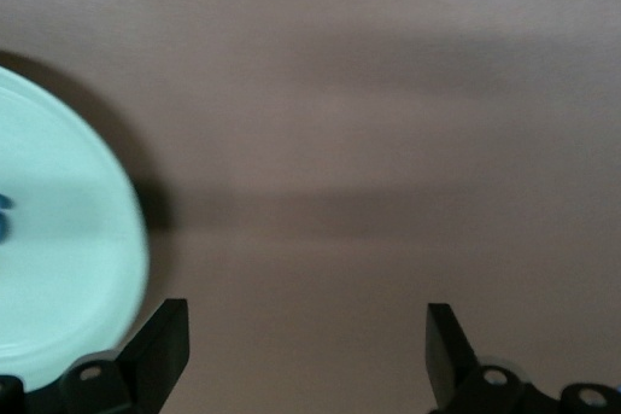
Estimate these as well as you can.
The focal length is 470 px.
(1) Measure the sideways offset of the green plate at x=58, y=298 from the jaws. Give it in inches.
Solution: Left 5.9in.
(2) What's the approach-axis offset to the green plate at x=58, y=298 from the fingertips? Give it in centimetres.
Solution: 10.2cm.
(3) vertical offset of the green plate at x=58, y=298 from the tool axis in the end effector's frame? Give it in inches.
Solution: Down 1.2in.
